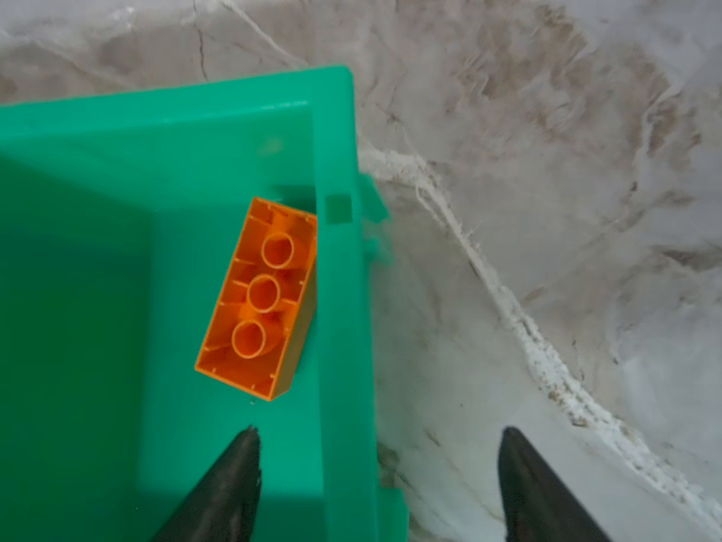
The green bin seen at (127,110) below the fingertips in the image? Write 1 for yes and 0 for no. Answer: 0
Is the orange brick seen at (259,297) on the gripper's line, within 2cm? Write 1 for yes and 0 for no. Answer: 0
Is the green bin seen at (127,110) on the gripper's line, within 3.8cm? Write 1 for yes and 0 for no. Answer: 0
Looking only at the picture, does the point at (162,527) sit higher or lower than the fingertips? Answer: lower
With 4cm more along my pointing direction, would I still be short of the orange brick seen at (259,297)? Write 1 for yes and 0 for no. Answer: 1
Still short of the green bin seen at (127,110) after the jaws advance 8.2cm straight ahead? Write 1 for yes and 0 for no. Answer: 0
